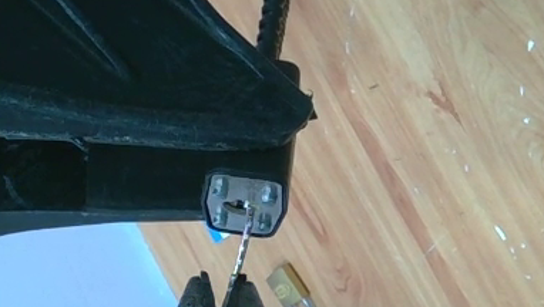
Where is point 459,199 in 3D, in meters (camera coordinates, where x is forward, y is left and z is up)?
(0.341, -0.101, -0.026)

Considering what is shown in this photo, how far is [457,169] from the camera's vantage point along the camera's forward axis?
335 millimetres

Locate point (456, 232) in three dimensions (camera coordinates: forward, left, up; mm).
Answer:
(350, -103, -45)

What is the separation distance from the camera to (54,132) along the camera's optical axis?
11.8 cm

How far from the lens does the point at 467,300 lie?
0.362 meters

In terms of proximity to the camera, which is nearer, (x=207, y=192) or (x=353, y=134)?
(x=207, y=192)

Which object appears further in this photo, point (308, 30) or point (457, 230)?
point (308, 30)

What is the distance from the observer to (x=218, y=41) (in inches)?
5.13

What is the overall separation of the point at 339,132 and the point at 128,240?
0.437 meters

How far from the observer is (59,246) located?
0.712 meters

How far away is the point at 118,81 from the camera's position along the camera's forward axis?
12.2 centimetres

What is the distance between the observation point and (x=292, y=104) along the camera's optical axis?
128 mm

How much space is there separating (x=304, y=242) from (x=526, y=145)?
0.697 ft

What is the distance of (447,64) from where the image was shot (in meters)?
0.316

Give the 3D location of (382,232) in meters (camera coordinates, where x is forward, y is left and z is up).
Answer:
(0.399, -0.070, -0.051)

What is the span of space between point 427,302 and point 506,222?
91 millimetres

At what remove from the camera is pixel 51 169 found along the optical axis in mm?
157

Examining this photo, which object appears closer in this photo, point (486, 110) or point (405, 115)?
point (486, 110)

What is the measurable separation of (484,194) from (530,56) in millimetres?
78

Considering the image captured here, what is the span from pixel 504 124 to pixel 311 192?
0.551ft

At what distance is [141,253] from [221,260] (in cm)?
19.4

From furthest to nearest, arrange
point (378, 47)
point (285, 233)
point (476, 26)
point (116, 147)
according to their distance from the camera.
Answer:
point (285, 233) → point (378, 47) → point (476, 26) → point (116, 147)

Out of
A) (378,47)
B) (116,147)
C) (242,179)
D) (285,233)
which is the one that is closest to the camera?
(242,179)
